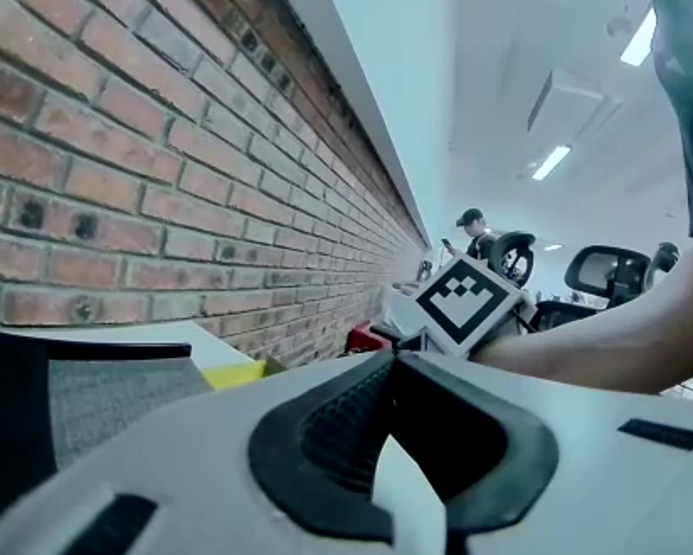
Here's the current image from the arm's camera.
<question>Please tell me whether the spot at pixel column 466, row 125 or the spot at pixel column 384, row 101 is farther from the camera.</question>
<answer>The spot at pixel column 466, row 125</answer>
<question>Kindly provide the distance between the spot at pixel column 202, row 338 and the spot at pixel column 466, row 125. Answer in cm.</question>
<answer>Approximately 384.0 centimetres</answer>
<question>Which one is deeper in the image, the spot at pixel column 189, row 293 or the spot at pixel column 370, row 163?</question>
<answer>The spot at pixel column 370, row 163</answer>
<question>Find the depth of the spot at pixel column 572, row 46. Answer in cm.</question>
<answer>Approximately 108.1 centimetres</answer>
